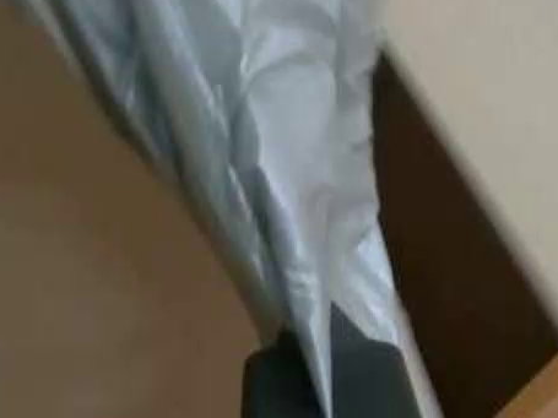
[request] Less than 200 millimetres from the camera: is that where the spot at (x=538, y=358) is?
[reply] no
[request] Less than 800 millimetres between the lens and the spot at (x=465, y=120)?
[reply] yes
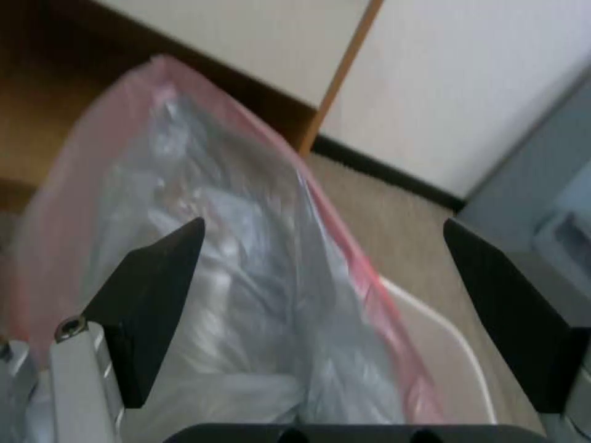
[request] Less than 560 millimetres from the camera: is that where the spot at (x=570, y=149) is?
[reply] no
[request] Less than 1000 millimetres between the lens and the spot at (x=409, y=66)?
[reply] yes
